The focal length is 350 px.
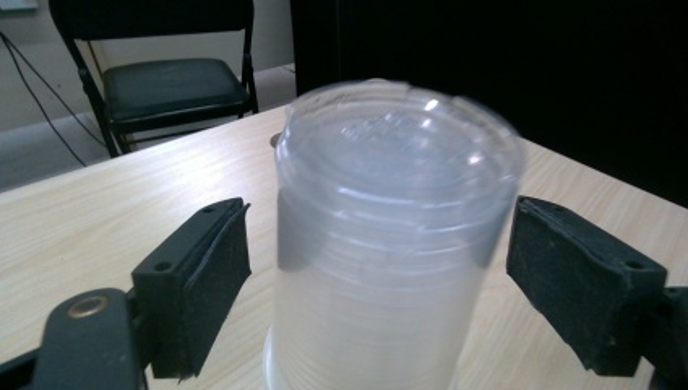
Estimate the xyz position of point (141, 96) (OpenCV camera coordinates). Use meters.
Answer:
(-0.555, -0.270, 0.959)

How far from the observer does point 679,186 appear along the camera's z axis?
2.008 feet

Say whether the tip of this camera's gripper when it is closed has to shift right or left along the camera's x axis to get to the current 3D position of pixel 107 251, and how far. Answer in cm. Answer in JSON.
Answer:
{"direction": "left", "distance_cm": 19.7}

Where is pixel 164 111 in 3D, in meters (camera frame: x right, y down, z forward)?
(-0.475, -0.222, 0.927)

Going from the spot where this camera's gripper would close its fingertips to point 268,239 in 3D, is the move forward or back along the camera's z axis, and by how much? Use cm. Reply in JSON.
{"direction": "forward", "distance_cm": 18.6}

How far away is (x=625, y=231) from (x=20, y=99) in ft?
4.84

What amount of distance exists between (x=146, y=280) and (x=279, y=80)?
5.744 feet

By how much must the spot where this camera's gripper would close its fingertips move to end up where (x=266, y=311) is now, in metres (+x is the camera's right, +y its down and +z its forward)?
(-0.064, 0.074, 0.134)

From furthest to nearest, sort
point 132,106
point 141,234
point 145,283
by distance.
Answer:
point 132,106 → point 141,234 → point 145,283

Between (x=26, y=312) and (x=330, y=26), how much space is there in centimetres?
130.0

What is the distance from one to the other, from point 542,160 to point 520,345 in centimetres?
27.0

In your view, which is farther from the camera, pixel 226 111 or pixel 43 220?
pixel 226 111

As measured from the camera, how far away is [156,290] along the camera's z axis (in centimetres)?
6.6

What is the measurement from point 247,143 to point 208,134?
2.07 inches

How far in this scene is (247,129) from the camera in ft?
1.43

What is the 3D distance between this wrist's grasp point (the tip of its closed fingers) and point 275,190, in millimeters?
248

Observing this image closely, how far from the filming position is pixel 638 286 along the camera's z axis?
0.06 m

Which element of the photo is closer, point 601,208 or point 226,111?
point 601,208

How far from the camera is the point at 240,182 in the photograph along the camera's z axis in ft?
1.17

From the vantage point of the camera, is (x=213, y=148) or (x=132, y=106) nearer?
(x=213, y=148)

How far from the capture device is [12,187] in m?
1.11

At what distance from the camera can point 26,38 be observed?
999 millimetres

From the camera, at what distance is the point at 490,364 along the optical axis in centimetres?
22.9

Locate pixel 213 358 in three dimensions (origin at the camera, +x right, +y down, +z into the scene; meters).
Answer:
(-0.082, 0.102, 0.220)

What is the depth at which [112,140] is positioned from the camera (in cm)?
97.6

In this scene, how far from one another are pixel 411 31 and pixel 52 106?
1136mm

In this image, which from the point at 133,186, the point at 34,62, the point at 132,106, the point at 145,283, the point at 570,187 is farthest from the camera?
the point at 34,62
